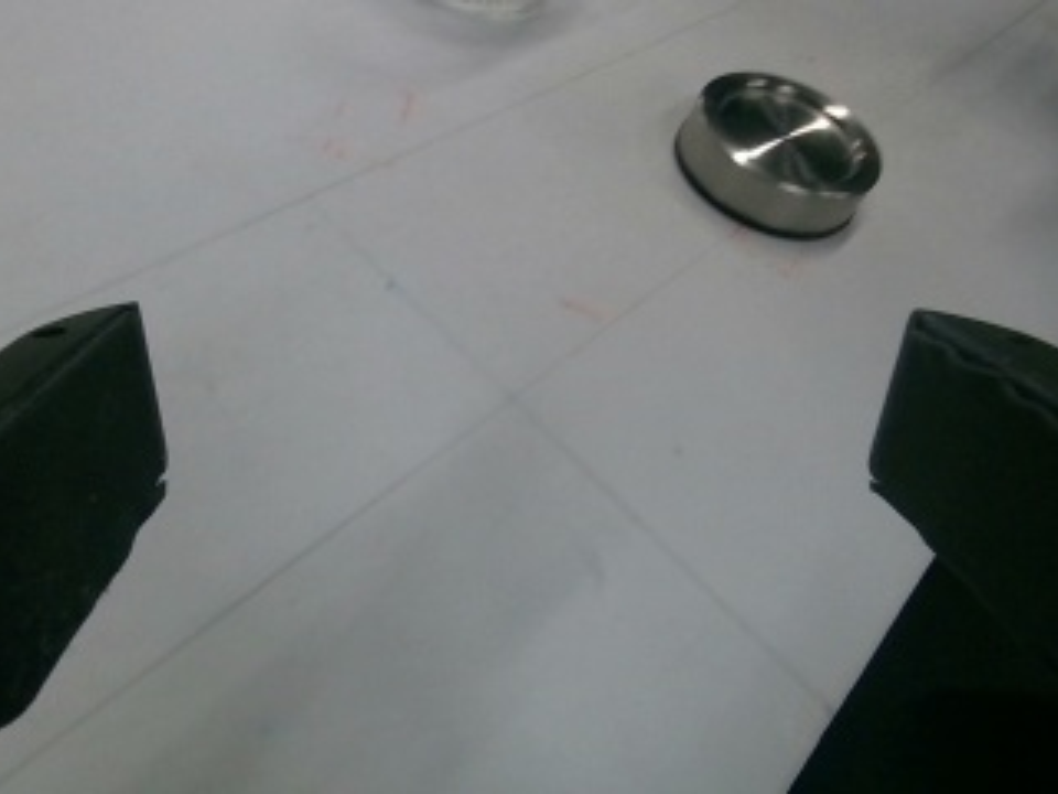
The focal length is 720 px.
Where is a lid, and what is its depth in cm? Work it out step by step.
Position in the image: (778, 153)
Edge pixels: (696, 105), (858, 202)
Span in pixels = sqrt((858 - 696)^2 + (202 - 105)^2) = 189 px
Real span: about 6.6 cm
Depth = focal length * real span / span in pixels = 720 * 6.6 / 189 = 25.1 cm
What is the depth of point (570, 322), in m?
0.215
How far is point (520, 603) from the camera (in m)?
0.164
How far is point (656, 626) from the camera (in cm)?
16.7
